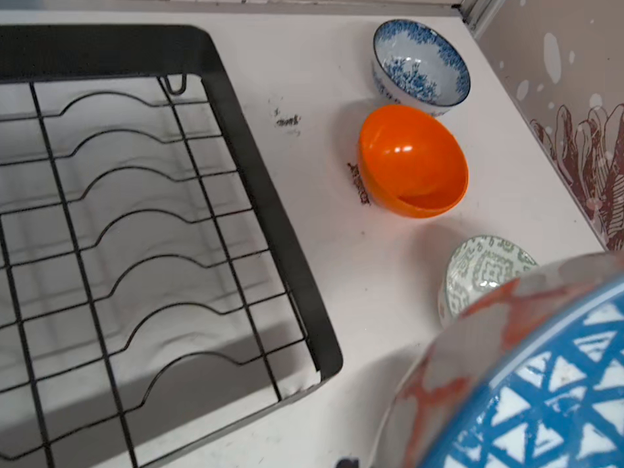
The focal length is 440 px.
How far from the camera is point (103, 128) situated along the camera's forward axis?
14.78 inches

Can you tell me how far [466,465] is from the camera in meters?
0.112

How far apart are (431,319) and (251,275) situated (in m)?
0.166

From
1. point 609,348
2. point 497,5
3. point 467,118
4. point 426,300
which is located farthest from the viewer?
point 497,5

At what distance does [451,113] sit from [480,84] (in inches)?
3.40

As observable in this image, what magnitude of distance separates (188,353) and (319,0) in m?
0.455

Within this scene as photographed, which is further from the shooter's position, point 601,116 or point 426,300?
point 601,116

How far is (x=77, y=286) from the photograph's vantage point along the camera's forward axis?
0.328 metres

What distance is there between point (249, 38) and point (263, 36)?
0.054 ft

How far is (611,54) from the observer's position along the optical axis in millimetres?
515

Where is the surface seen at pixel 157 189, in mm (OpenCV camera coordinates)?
(-122, -34, 379)

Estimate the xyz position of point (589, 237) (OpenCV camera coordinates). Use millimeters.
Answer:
(343, 5, 507)

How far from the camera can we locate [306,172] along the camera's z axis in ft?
1.413

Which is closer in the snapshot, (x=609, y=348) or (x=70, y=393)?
(x=609, y=348)

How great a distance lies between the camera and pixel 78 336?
31.6 centimetres

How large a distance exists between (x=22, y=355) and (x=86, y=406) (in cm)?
4.9

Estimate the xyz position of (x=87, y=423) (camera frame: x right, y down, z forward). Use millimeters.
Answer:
(-136, 109, 298)

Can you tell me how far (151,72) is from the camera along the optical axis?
1.296 feet

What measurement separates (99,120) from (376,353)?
0.936 feet

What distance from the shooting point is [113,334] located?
1.058 ft

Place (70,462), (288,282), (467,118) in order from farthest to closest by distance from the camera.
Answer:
(467,118)
(288,282)
(70,462)

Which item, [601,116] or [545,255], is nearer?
[545,255]

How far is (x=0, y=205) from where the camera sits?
0.335 metres
